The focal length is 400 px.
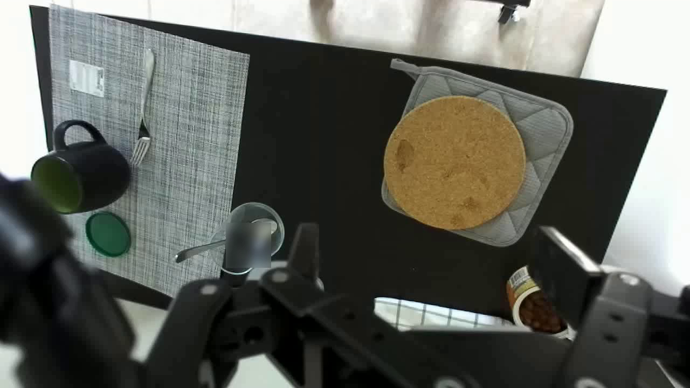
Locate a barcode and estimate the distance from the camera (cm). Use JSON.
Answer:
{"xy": [519, 277], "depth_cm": 54.3}

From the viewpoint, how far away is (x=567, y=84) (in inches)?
18.79

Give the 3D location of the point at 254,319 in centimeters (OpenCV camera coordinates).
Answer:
(-2.6, 3.5, 11.2)

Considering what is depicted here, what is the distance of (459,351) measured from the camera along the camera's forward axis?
0.09m

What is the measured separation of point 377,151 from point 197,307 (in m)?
0.47

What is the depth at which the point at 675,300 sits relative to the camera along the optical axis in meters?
0.11

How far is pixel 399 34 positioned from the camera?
119.3cm

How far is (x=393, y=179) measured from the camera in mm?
546

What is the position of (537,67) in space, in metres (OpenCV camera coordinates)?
(0.547, -0.370, 1.141)

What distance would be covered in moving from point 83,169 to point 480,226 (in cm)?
55.9

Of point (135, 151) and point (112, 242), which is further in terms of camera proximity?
point (112, 242)

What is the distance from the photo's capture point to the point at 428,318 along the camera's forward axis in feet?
1.97

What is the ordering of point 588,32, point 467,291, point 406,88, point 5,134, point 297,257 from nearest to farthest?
point 297,257 < point 406,88 < point 467,291 < point 5,134 < point 588,32

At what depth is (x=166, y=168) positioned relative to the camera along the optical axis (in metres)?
0.64

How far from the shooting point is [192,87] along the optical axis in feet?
1.93

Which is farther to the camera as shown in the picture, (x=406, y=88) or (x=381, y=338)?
(x=406, y=88)

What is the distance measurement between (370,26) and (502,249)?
2.922 feet

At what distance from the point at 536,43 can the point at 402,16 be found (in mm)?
391
